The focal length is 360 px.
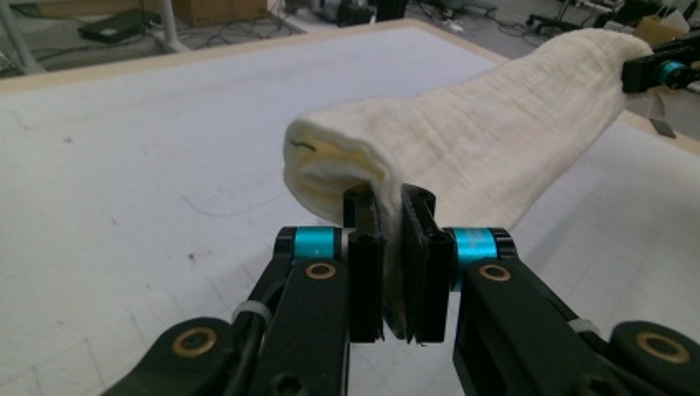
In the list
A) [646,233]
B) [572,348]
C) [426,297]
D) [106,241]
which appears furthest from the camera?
[646,233]

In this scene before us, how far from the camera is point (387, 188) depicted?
0.326 feet

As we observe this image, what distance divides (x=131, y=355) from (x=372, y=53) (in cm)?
43.6

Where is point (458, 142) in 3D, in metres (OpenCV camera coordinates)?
(0.048, -0.025, 0.161)

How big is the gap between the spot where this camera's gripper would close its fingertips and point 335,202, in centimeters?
1.5

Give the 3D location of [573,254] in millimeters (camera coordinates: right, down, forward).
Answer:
(160, 41, 255)

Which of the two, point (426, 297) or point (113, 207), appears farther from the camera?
point (113, 207)

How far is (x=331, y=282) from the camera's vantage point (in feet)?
0.216

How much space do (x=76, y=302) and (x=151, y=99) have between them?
0.209m

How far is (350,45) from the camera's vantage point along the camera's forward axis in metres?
0.492

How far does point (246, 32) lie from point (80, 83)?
82.72 inches

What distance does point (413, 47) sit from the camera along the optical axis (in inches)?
20.66

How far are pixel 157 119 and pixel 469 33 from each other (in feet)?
9.887

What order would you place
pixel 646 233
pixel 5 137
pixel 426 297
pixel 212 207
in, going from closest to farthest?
1. pixel 426 297
2. pixel 212 207
3. pixel 5 137
4. pixel 646 233

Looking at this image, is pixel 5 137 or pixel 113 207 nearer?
pixel 113 207

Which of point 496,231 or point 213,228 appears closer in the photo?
point 496,231

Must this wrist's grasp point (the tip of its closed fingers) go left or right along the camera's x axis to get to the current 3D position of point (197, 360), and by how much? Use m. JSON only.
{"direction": "left", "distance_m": 0.032}

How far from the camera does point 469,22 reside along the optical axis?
3.049 meters

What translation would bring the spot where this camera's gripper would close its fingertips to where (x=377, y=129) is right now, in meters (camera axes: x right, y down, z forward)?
(0.000, -0.032, 0.015)

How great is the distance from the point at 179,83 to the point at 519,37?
10.782ft

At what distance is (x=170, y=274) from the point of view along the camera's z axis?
0.199 metres

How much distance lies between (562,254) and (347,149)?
0.721 feet

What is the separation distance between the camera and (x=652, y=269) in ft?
0.837

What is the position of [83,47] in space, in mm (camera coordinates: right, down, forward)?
(-1311, -743, 1745)

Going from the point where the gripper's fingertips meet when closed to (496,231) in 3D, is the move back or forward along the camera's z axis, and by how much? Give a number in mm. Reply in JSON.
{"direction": "back", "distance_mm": 30}

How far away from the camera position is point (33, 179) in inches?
9.32

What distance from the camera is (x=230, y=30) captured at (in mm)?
2175
